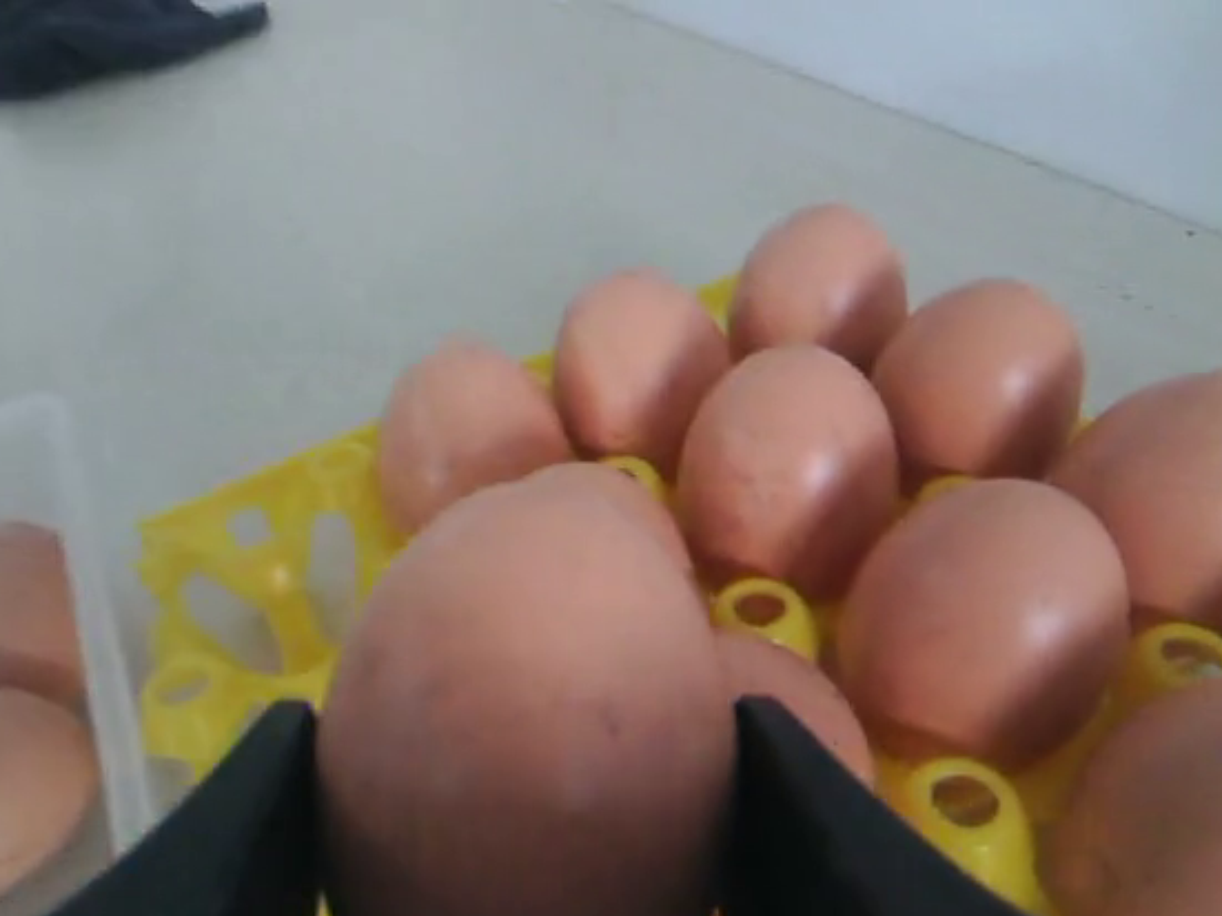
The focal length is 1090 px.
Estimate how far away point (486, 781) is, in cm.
9.2
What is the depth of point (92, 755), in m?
0.226
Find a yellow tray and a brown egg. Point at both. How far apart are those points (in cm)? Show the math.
Yellow tray: at (253, 537), depth ≈ 26.1 cm
Brown egg: at (983, 626), depth ≈ 16.2 cm
Gap in the image plane ≈ 13.3 cm
Depth gap = 26.1 - 16.2 = 9.9 cm
Total distance = sqrt(gap in the image plane^2 + depth gap^2) = sqrt(13.3^2 + 9.9^2) = 16.6 cm
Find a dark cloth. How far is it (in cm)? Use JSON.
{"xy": [41, 45], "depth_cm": 67.7}
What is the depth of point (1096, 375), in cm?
32.2
